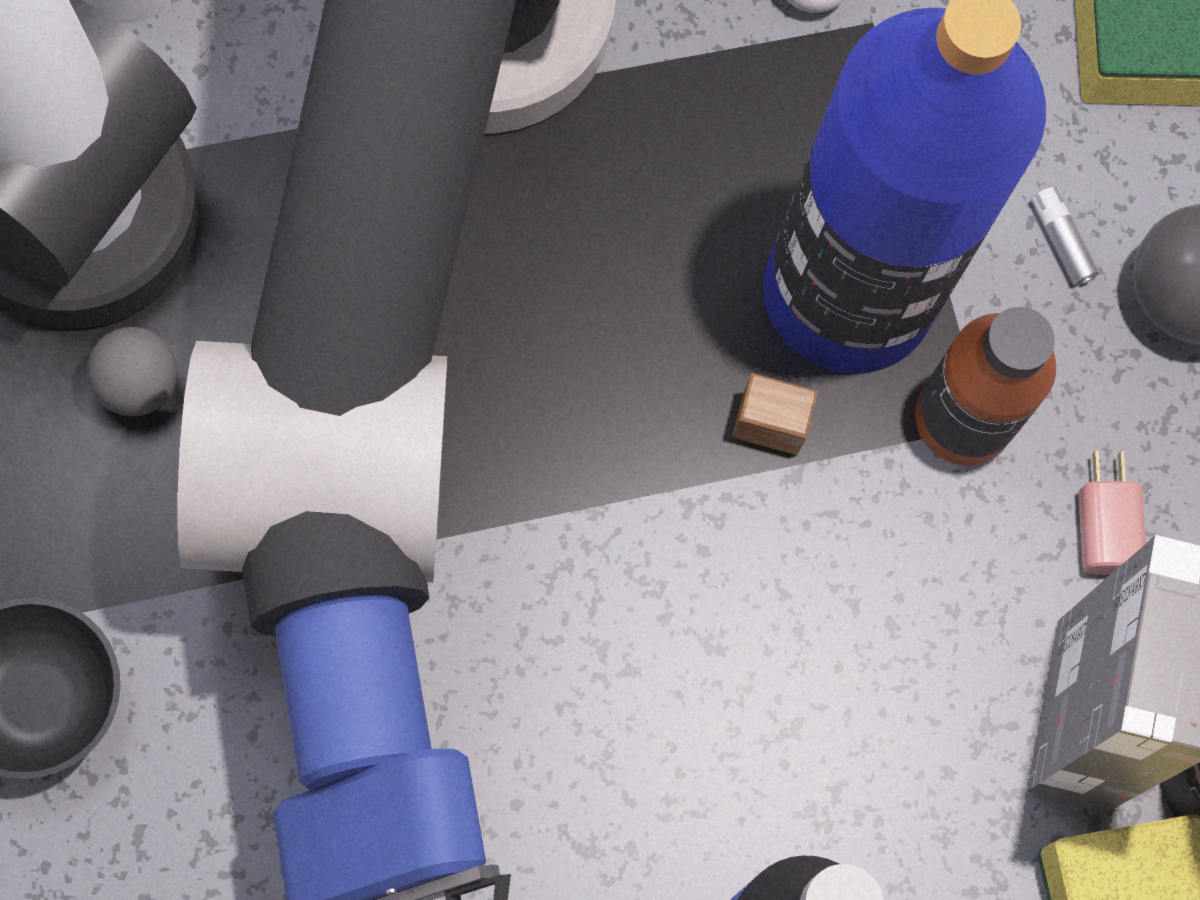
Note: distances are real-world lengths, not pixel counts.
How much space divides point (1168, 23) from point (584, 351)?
34.1 centimetres

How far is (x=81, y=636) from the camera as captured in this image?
1.206 meters

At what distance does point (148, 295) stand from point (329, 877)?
316 mm

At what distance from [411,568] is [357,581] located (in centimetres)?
3.1

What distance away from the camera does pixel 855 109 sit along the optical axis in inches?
41.80

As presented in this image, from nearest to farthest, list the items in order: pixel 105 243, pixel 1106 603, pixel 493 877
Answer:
pixel 493 877 → pixel 1106 603 → pixel 105 243

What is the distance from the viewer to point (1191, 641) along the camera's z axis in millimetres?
1083

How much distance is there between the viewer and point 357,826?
1.096 m

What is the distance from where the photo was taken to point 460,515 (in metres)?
1.252

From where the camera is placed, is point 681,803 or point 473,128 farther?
point 681,803

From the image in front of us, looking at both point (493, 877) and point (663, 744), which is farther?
point (663, 744)

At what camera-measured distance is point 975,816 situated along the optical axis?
1.229 meters

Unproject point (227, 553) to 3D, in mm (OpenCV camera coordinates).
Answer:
(-163, 45, 1129)

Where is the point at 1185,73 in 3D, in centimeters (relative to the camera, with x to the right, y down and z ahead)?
(29.5, -19.0, 130.1)

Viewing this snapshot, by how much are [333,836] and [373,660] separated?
0.077m

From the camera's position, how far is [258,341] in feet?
3.703

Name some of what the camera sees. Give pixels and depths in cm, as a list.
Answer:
- box [1124,683]: 108.6 cm
- ball [132,371]: 121.6 cm

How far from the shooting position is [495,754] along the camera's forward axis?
1.221m
